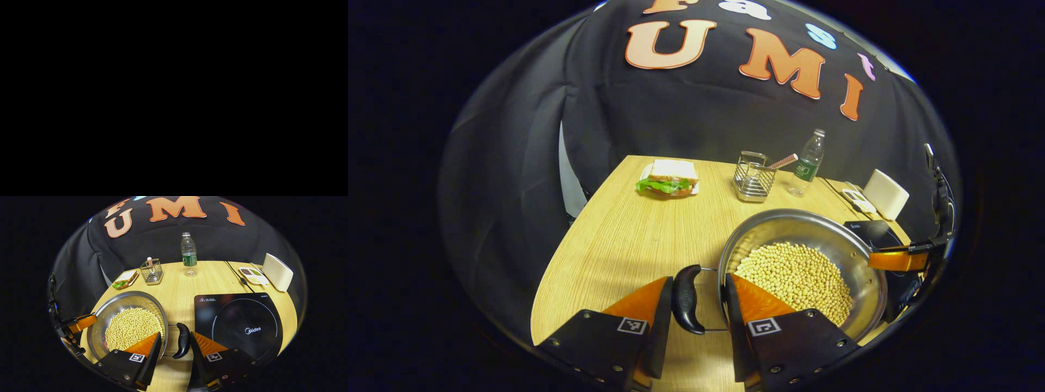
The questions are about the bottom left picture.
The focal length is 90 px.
[request] Is it the wooden desk seen at (179, 288) or the induction cooktop seen at (239, 324) that's closer to the camera?
[reply] I'd say the induction cooktop.
[request] Could you estimate how far the point at (136, 280) is from the camera?
[reply] Roughly 19.2 inches from the viewpoint.
[request] whats closer to the camera the point at (230, 313) or the point at (134, 266)
[reply] Closer: the point at (230, 313)
[request] How far back from the lens is the point at (142, 296)?
[reply] Close to 9.1 inches.
[request] Estimate the distance between the camera and the point at (108, 268).
[reply] I'd estimate 24.6 inches.
[request] camera to the point at (208, 332) distance pls
[reply] 6.1 inches.
[request] Work out how far the point at (133, 273) is from the camera's viewpoint.
[reply] The point at (133, 273) sits about 18.7 inches away.
